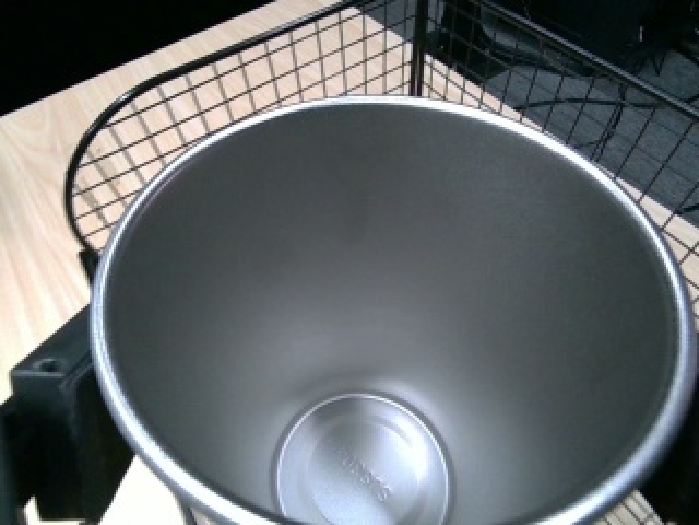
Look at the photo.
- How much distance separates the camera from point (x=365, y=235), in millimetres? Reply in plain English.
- In this image, the depth of point (x=365, y=235) is roughly 104 millimetres.
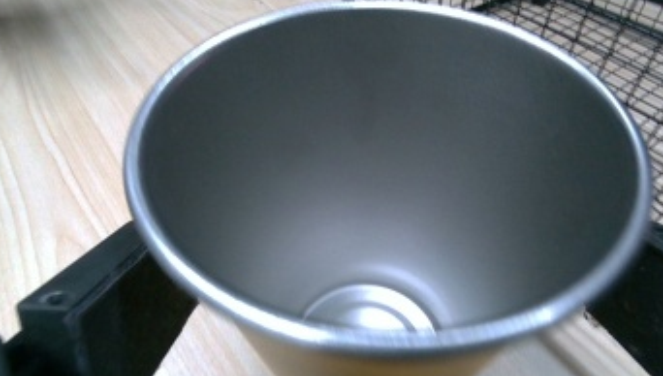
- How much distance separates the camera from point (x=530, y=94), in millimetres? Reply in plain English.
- In this image, the depth of point (x=530, y=94) is roughly 74 millimetres.
